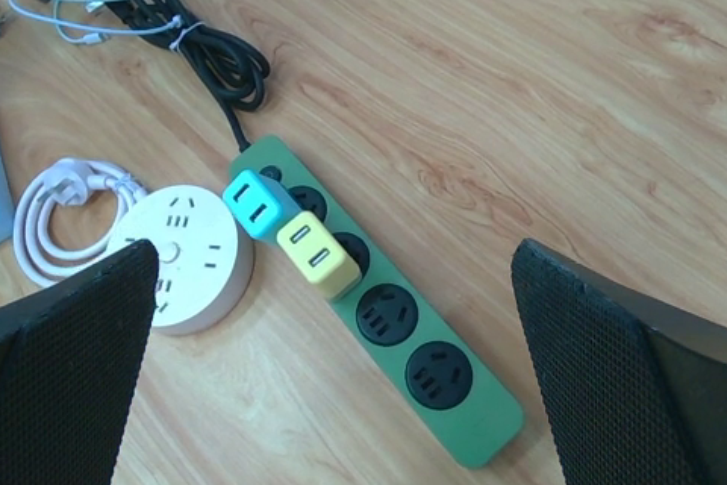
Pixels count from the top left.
The approach-axis offset between the TCP and the yellow plug near (314, 252) is 97 mm.
Measured sideways from the fingers, the position of the yellow plug near (314, 252) is 13 mm left.
The off-center distance of the teal two-port plug near (261, 203) from the gripper centerline is 44 mm left.
Measured along the approach axis, the fingertips are short of the teal two-port plug near (261, 203) by 128 mm.
